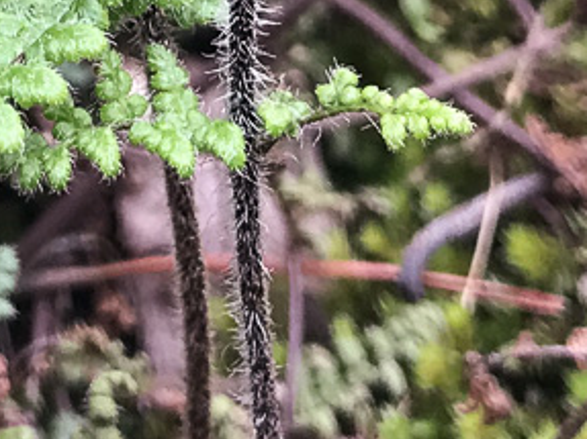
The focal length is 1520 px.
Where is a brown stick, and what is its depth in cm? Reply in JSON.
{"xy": [307, 266], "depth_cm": 12.6}
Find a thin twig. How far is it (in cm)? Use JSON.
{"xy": [174, 186], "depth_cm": 8.6}
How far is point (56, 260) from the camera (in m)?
0.130
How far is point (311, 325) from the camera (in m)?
0.125
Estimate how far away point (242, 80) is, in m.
0.080
